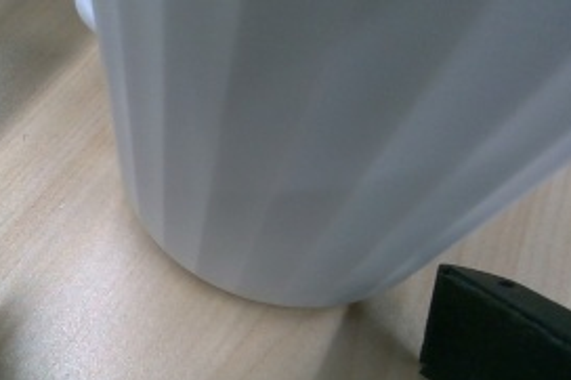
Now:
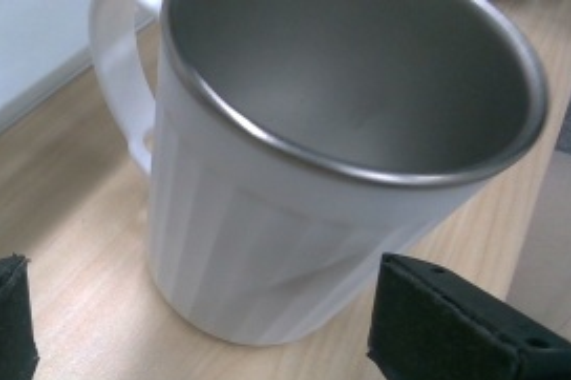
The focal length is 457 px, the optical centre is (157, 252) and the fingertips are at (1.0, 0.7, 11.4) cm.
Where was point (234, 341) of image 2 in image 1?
[276, 303]
